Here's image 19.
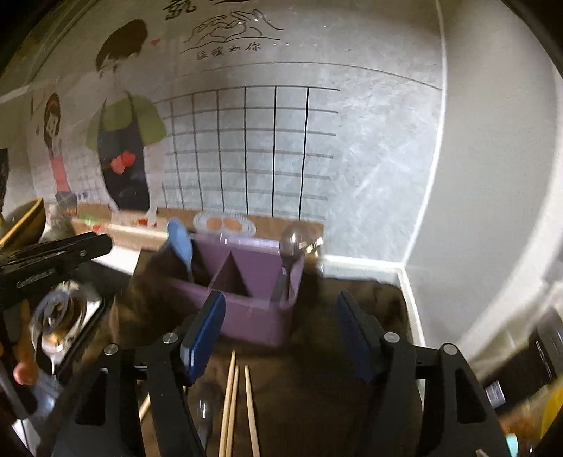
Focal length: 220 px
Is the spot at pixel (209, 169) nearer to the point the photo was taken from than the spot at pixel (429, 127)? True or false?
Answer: False.
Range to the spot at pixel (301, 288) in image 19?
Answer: 339 mm.
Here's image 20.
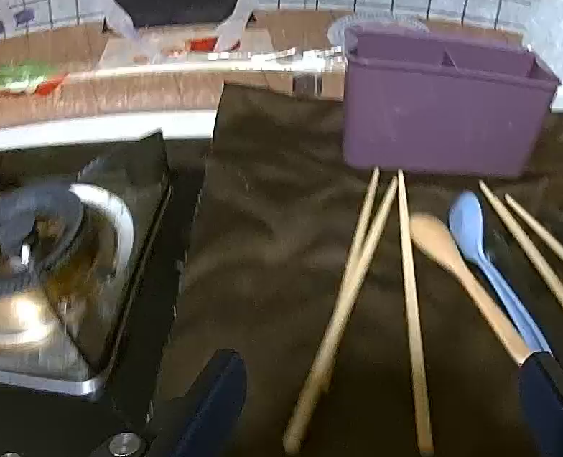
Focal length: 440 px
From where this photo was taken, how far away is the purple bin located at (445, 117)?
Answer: 344 mm.
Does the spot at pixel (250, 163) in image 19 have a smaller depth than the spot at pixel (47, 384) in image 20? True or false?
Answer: False.
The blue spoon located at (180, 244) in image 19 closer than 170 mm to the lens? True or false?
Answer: False.
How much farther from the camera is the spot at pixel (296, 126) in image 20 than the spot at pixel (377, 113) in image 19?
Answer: 217 mm.
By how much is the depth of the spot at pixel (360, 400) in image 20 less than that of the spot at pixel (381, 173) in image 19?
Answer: 44 mm.
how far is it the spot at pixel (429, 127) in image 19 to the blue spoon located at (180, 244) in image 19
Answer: 376 mm.
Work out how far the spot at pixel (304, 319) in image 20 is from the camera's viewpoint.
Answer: 260 mm.
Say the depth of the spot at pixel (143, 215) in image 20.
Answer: 336 mm.
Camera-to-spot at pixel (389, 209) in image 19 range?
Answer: 287 mm.
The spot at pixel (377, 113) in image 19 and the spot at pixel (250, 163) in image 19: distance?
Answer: 185 mm.
